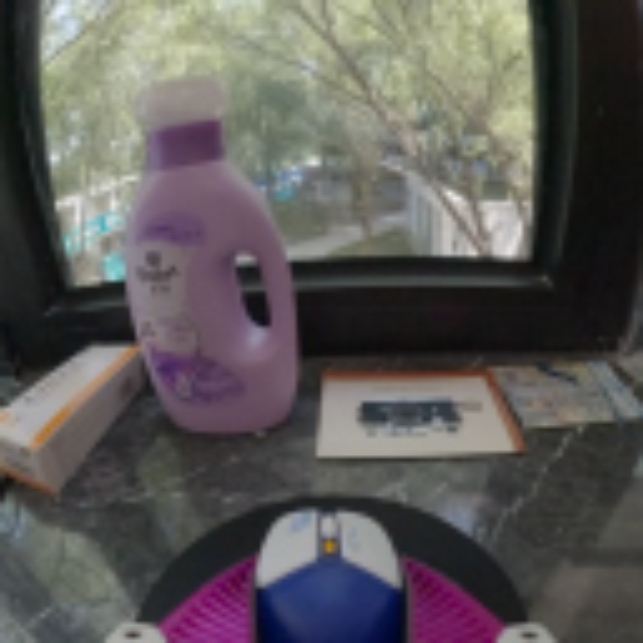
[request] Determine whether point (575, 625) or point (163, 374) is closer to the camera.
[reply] Between point (163, 374) and point (575, 625), the nearer to the camera turns out to be point (575, 625).
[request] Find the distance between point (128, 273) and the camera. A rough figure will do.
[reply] Along the camera's viewing axis, point (128, 273) is 30 centimetres out.
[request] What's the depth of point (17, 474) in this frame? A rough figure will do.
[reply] From where the picture was taken, point (17, 474) is about 28 centimetres away.
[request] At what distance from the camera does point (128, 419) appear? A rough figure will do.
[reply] Point (128, 419) sits 37 centimetres from the camera.
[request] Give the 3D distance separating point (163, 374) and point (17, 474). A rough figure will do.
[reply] From point (163, 374) to point (17, 474) it is 16 centimetres.
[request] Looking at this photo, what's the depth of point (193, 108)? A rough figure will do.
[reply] In camera coordinates, point (193, 108) has a depth of 25 centimetres.
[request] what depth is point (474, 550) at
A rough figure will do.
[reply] Relative to the camera, point (474, 550) sits at a depth of 23 centimetres.
